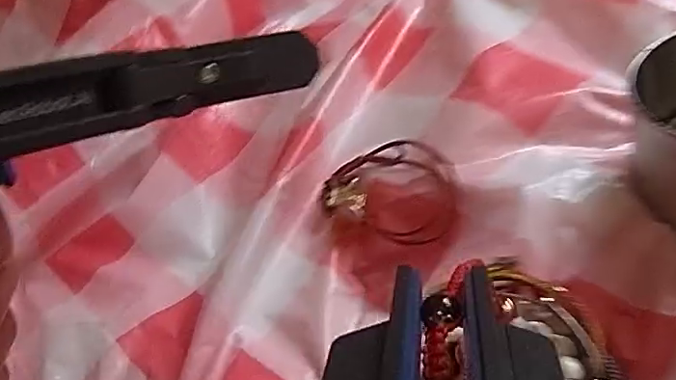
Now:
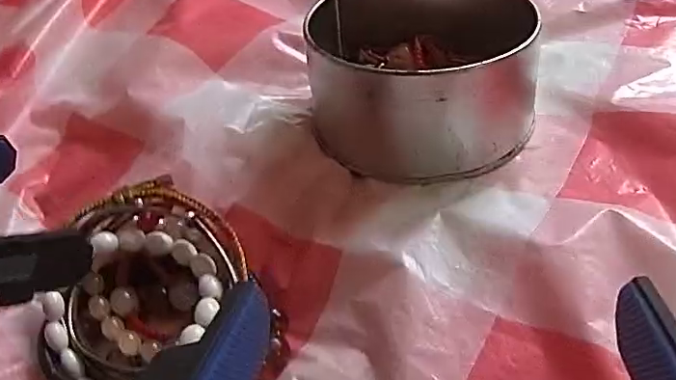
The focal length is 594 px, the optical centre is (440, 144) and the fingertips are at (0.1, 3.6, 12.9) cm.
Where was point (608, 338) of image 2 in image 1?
out of view
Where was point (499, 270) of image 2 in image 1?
out of view
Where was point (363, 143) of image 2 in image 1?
out of view
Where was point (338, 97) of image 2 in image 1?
[670, 166]
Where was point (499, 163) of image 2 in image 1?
out of view
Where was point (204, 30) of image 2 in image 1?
[512, 93]
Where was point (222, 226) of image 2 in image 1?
[572, 305]
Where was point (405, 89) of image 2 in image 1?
out of view
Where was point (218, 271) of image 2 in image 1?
[577, 351]
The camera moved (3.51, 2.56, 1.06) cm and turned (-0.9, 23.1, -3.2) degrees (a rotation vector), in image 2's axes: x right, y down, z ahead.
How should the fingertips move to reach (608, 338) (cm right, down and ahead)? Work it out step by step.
Match in image 1: out of view, so can't triangulate
Estimated depth: about 17.1 cm
Right of the camera: about 5.2 cm
Down from the camera: about 5.9 cm
Offset = (right, down, depth) - fingertips = (5.2, 5.9, 17.1) - (0.1, 3.6, 12.9) = (5.1, 2.3, 4.2) cm
Between the fingers? no
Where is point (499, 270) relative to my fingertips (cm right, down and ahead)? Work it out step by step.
Match in image 1: out of view, so can't triangulate
Estimated depth: about 19.2 cm
Right of the camera = (x - centre x) * depth / focal length = (499 - 440) * 19.2 / 594 = 1.9 cm
Down from the camera = (y - centre y) * depth / focal length = (270 - 144) * 19.2 / 594 = 4.1 cm
Offset = (right, down, depth) - fingertips = (1.9, 4.1, 19.2) - (0.1, 3.6, 12.9) = (1.8, 0.5, 6.3) cm
Between the fingers? no
